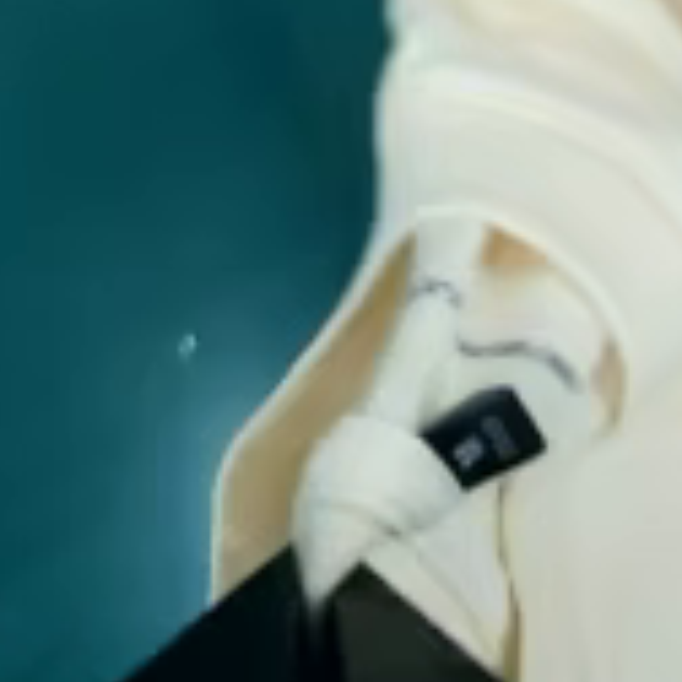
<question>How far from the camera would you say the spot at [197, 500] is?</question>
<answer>Approx. 389 mm.</answer>
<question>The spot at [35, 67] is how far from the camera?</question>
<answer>Approx. 396 mm.</answer>
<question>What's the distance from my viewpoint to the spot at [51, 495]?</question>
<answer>Approx. 395 mm.</answer>
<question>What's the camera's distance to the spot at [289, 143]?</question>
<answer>Approx. 385 mm.</answer>
